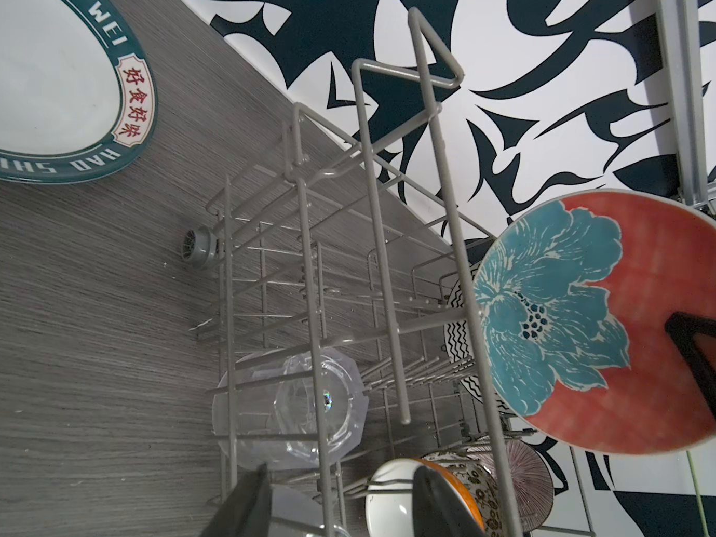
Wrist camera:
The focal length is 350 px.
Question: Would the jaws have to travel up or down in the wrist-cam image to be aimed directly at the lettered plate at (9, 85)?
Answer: up

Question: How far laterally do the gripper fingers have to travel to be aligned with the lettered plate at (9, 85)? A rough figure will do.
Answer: 23 cm left

